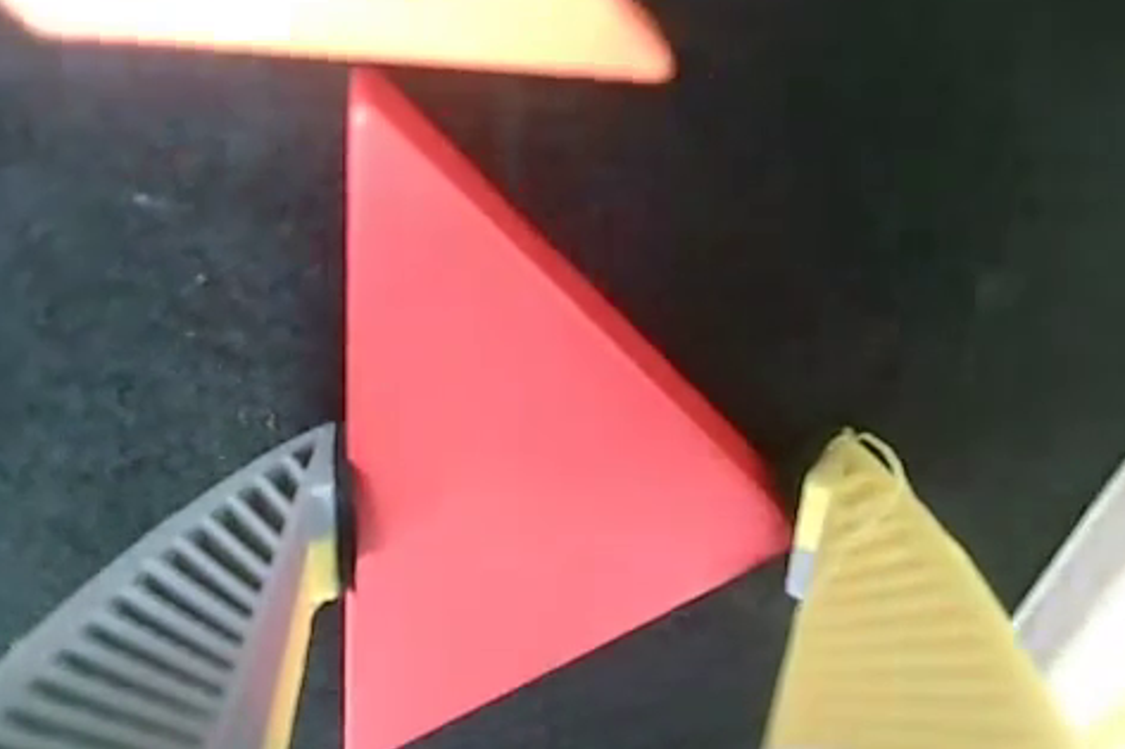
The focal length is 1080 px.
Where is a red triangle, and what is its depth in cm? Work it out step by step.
Location: (500, 457)
Edge pixels: (345, 420), (719, 417)
Span in pixels = √((719 − 345)² + (420 − 417)²) = 374 px
Actual span ≈ 3.6 cm
Distance from the camera = focal length × actual span ÷ span in pixels = 1080 × 3.6 ÷ 374 = 10.4 cm
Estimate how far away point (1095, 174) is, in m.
0.089
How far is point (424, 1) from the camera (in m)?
0.077
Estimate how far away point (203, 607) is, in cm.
9.5
